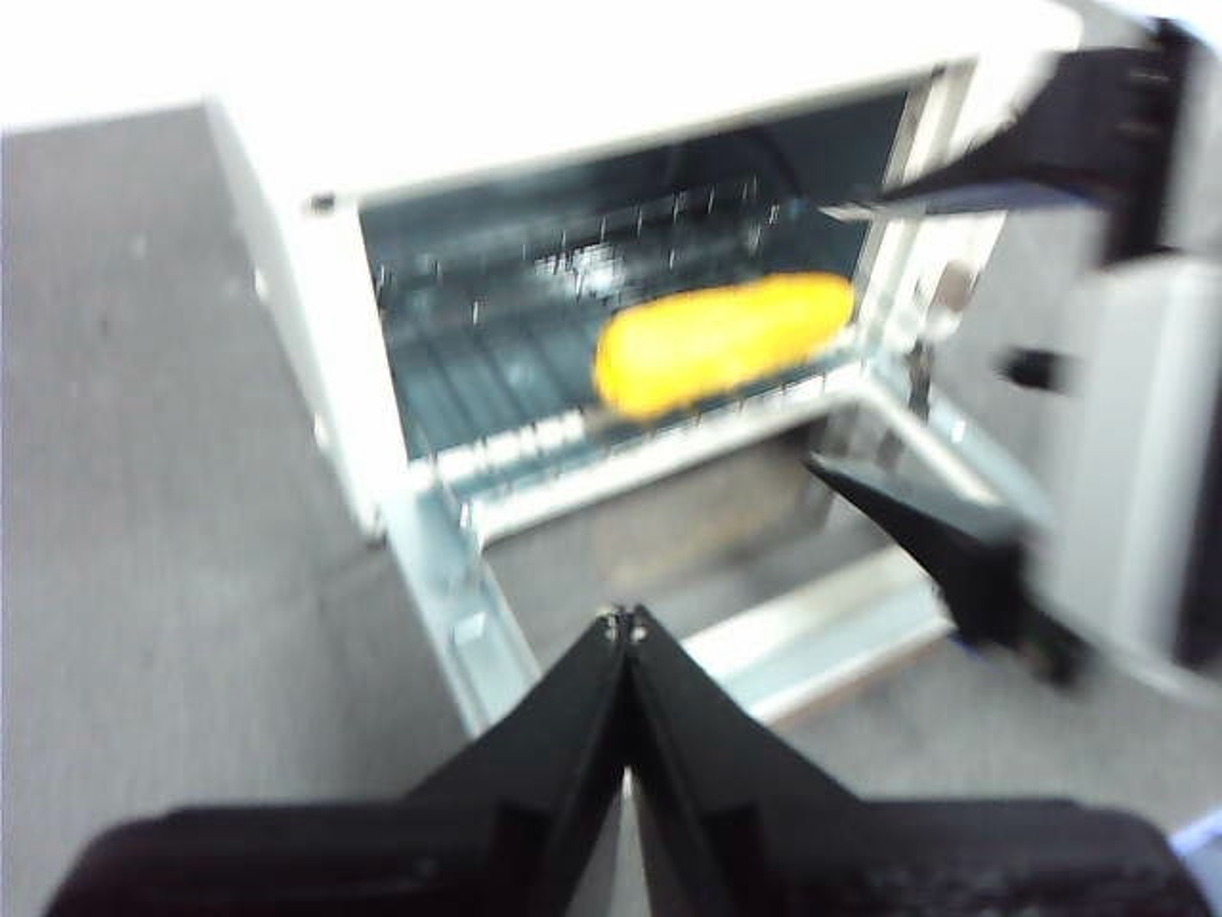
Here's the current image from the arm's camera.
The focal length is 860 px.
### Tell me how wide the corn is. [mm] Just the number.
48

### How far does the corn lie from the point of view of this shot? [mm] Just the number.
382

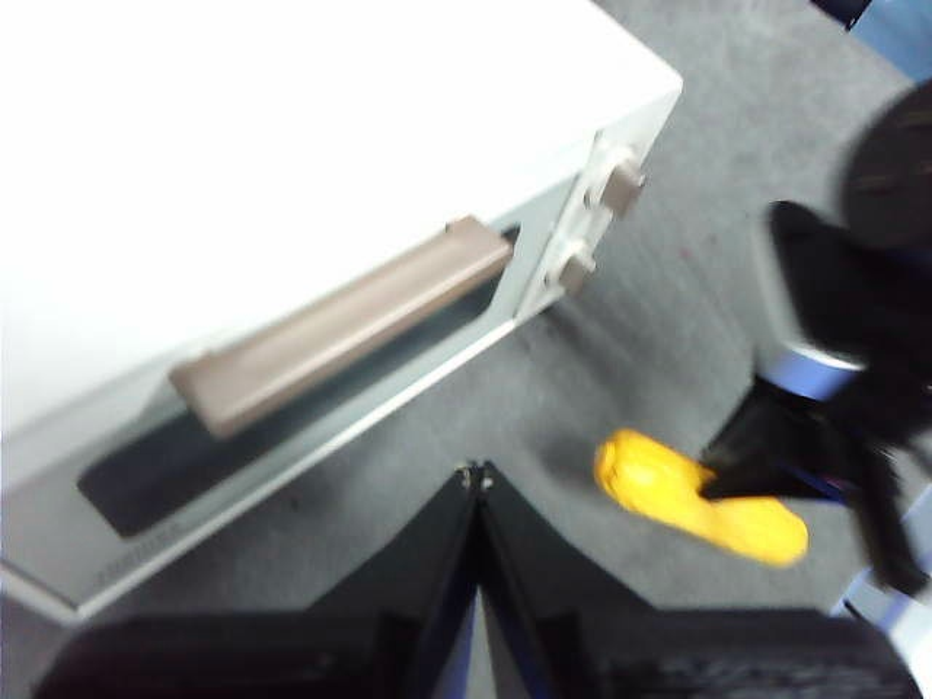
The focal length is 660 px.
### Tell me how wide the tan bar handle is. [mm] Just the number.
26

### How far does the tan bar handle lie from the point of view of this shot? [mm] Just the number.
218

